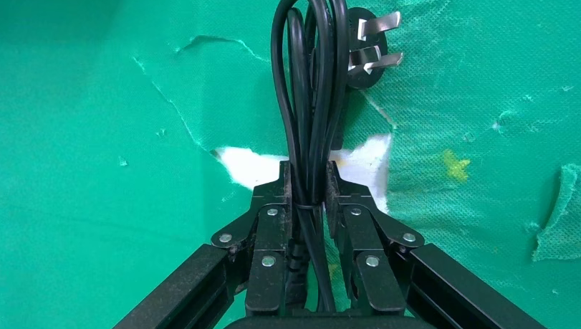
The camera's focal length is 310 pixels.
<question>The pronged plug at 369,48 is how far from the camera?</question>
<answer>About 14.3 cm</answer>
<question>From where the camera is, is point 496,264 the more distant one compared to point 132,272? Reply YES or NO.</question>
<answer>NO</answer>
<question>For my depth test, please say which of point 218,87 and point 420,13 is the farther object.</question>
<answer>Point 218,87</answer>
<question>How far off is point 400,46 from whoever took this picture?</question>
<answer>About 16.1 cm</answer>
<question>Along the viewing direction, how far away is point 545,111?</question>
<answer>About 14.6 cm</answer>
